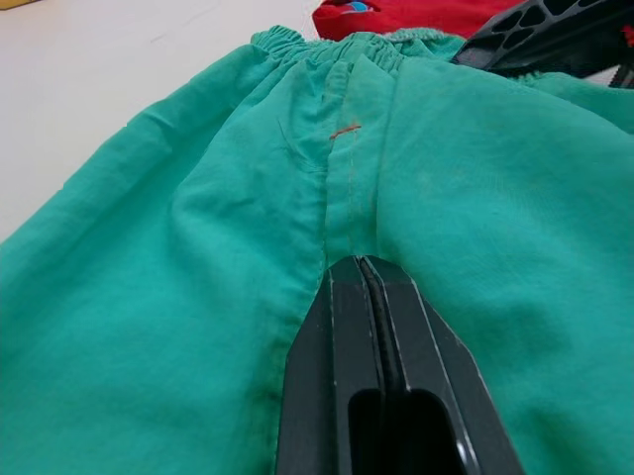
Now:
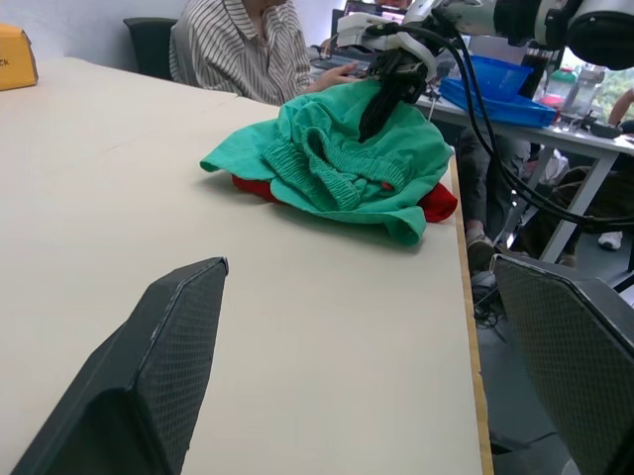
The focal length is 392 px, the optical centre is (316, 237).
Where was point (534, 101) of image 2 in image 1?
out of view
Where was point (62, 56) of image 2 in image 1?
out of view
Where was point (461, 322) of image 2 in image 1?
out of view
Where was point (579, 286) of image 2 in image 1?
on the gripper
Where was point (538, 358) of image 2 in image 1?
on the gripper
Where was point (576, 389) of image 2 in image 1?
on the gripper
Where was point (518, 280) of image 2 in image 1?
on the gripper
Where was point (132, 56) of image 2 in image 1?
out of view
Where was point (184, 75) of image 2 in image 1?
out of view
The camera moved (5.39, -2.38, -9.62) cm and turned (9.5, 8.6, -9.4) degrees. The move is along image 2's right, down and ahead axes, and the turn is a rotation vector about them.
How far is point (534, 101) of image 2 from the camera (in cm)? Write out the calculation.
Match in image 1: out of view, so can't triangulate
Estimated depth ≈ 102.4 cm
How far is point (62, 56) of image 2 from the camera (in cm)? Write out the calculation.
Match in image 1: out of view, so can't triangulate
Estimated depth ≈ 76.7 cm
